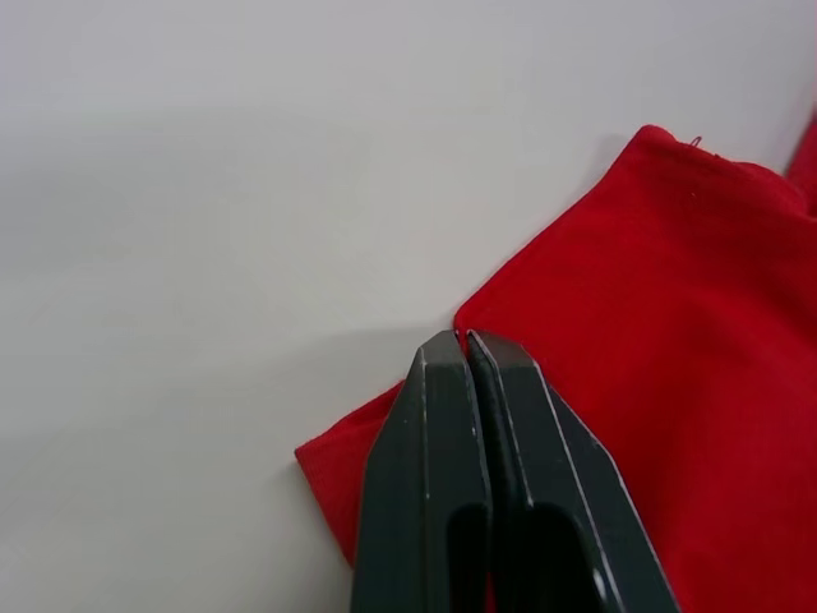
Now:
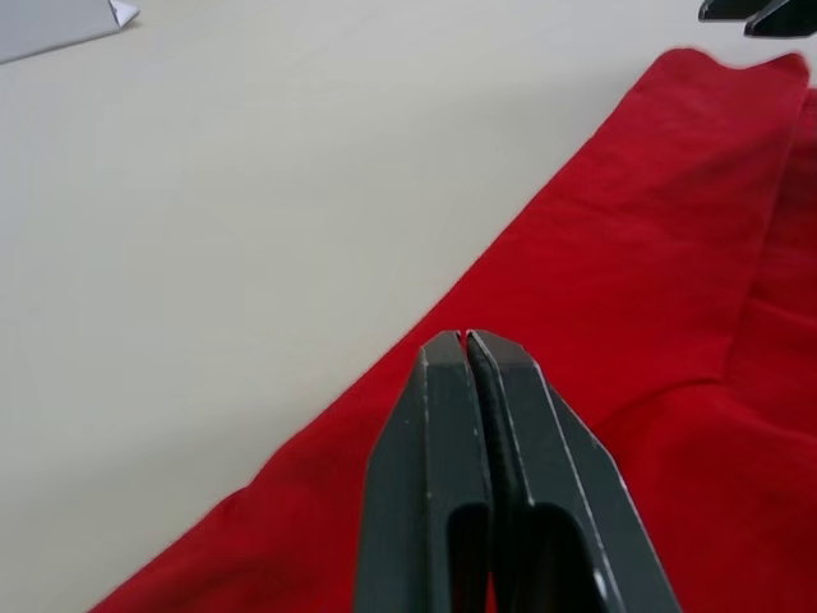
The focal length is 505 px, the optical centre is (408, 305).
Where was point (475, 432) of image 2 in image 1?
on the gripper
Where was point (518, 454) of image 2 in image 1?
on the gripper
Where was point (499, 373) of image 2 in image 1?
on the gripper
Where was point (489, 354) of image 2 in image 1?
on the gripper
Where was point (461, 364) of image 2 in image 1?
on the gripper
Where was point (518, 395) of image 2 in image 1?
on the gripper
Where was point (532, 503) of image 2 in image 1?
on the gripper
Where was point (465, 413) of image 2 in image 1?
on the gripper
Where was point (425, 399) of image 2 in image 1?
on the gripper
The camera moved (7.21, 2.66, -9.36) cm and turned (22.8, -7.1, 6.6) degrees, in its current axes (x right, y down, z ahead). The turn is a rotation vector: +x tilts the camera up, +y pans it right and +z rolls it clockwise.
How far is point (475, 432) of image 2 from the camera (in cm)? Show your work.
Match in image 1: it moves with the camera, so can't triangulate
Depth by eye ≈ 6.4 cm
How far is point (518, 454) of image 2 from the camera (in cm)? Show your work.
Match in image 1: it moves with the camera, so can't triangulate
Depth by eye ≈ 6.1 cm
